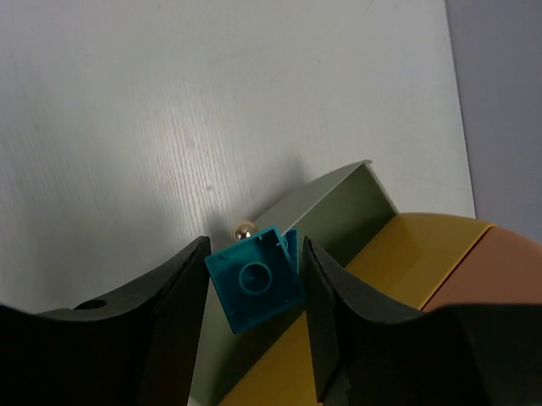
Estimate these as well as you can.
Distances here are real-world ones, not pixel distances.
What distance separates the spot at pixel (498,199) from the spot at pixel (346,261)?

28.2 cm

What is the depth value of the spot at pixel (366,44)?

37.5 cm

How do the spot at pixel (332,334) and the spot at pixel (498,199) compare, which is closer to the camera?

the spot at pixel (332,334)

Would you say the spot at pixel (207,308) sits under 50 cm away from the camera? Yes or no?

yes

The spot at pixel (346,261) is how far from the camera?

26.3 cm

